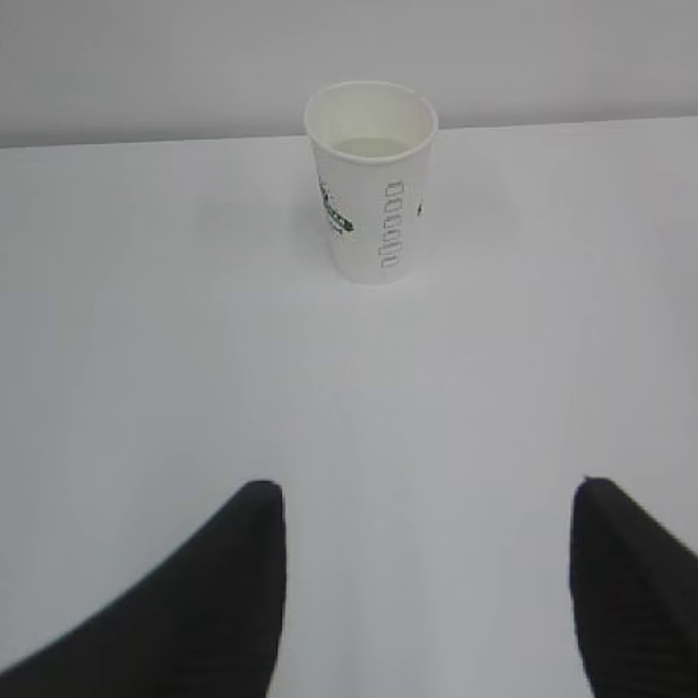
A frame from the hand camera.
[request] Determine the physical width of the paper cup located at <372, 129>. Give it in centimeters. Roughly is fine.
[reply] It measures about 7cm.
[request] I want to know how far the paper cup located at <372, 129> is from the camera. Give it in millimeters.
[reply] The camera is 512mm from the paper cup located at <372, 129>.
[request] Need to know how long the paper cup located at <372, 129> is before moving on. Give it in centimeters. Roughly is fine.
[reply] 13cm or so.
